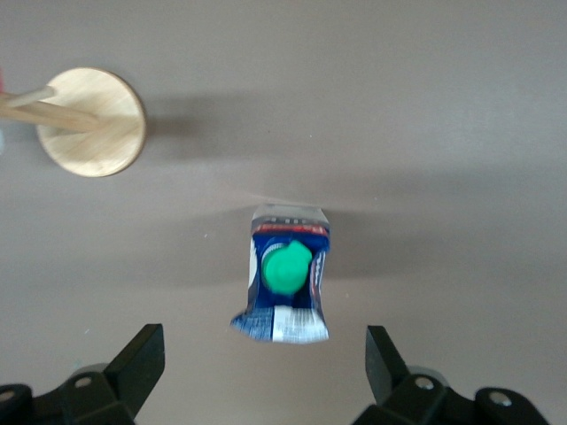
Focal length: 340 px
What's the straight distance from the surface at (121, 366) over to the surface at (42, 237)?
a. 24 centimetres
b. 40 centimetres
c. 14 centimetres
b
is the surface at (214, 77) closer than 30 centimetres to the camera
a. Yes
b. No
b
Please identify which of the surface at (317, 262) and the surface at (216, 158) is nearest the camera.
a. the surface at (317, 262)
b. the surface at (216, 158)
a
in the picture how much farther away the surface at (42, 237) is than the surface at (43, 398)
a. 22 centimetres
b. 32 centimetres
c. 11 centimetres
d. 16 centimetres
b
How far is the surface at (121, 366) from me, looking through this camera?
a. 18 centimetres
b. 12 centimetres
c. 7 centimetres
b
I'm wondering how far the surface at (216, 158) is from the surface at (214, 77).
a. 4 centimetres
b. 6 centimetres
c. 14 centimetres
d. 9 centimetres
d
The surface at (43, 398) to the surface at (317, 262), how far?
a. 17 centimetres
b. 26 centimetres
a
